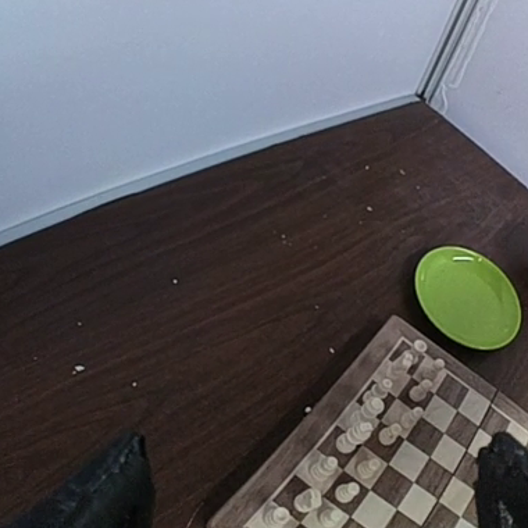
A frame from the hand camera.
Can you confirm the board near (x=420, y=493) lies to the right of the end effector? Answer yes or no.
Yes.
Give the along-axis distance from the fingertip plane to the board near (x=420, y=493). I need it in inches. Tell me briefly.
The along-axis distance from the fingertips to the board near (x=420, y=493) works out to 6.5 in.
